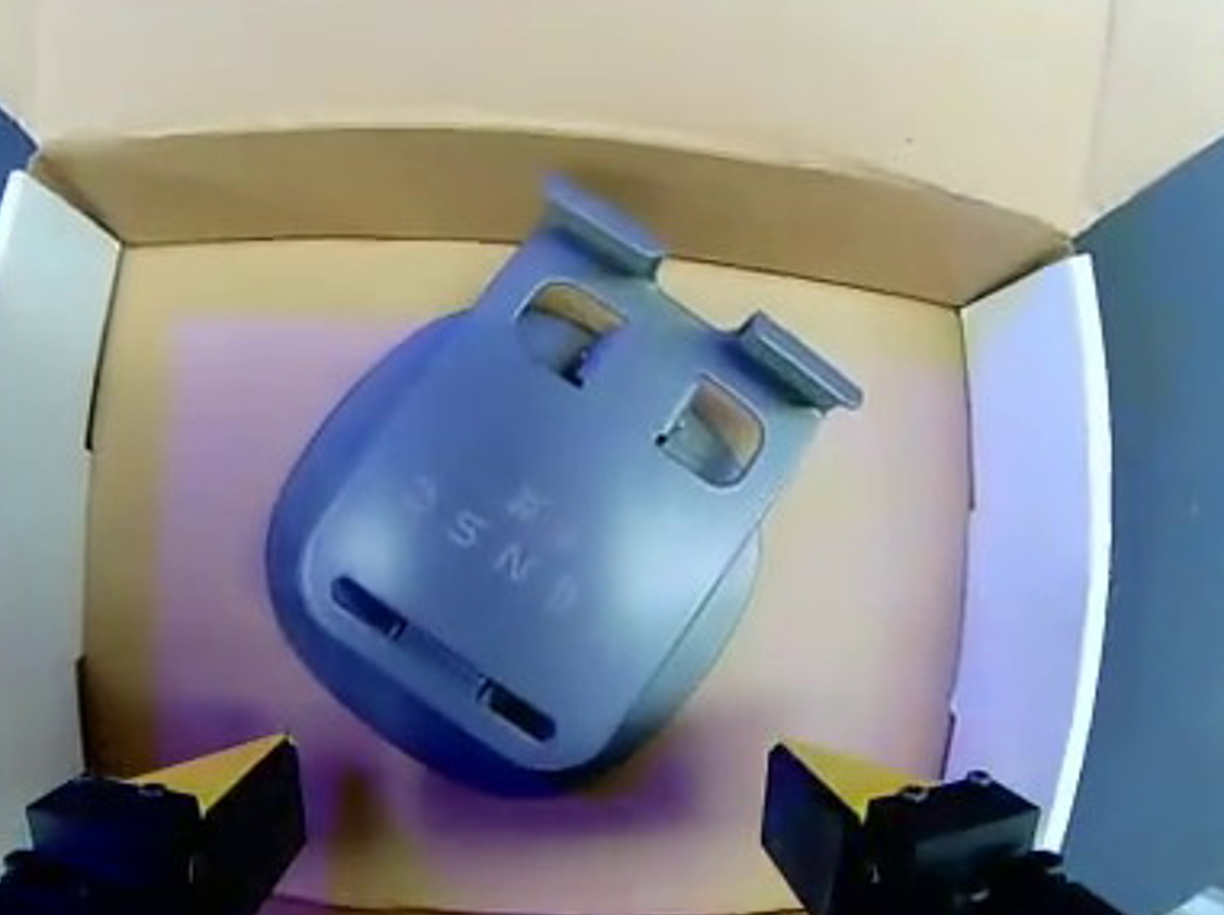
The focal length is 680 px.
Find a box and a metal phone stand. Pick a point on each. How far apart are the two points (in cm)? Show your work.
Box: pixel (33, 553), depth: about 10.6 cm
Metal phone stand: pixel (522, 576), depth: about 10.1 cm
Gap in the image plane: about 9.6 cm
Depth gap = 10.6 - 10.1 = 0.5 cm
Straight-line distance = sqrt(gap in the image plane^2 + depth gap^2) = sqrt(9.6^2 + 0.5^2) = 9.6 cm
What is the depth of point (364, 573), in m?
0.101
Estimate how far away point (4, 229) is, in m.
0.082
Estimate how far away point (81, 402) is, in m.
0.115
